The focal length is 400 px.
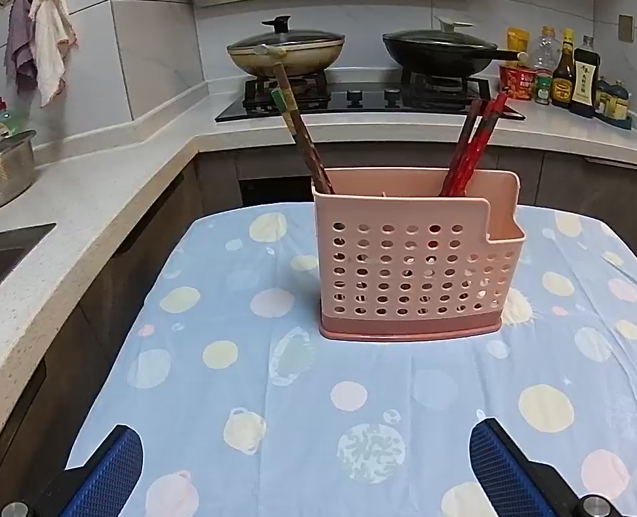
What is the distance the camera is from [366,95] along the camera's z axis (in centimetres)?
101.4

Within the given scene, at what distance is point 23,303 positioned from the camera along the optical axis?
0.35 meters

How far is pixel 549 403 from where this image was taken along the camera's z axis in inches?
11.46

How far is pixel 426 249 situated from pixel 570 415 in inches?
7.59

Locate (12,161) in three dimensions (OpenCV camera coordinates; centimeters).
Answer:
(-61.1, -21.9, 63.0)

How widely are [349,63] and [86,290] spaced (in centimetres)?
114.1

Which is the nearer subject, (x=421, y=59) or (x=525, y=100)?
(x=421, y=59)

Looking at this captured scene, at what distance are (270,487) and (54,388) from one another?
0.912ft

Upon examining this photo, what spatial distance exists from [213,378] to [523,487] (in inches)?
11.79

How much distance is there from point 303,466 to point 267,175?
715 mm

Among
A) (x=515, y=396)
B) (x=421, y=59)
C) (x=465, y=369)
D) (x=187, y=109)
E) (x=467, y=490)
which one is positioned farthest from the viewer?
(x=187, y=109)

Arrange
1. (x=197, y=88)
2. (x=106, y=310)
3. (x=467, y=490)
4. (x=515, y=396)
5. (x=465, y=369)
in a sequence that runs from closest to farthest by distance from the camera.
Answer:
(x=467, y=490)
(x=515, y=396)
(x=465, y=369)
(x=106, y=310)
(x=197, y=88)

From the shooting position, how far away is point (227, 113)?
95.1 cm

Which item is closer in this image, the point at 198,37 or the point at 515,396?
the point at 515,396

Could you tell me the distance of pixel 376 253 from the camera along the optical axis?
0.32 m

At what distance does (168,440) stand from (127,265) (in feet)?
1.13

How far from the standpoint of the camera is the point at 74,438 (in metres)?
0.38

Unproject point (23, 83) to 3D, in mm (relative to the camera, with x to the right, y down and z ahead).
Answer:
(-672, -435, 689)

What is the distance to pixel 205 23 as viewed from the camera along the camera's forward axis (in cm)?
117.8

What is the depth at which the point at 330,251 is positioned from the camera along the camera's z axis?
32.6 centimetres

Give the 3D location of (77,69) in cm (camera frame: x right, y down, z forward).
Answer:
(-53.4, -44.9, 72.4)

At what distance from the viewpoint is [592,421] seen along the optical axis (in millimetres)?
269

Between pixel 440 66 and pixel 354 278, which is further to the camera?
pixel 440 66
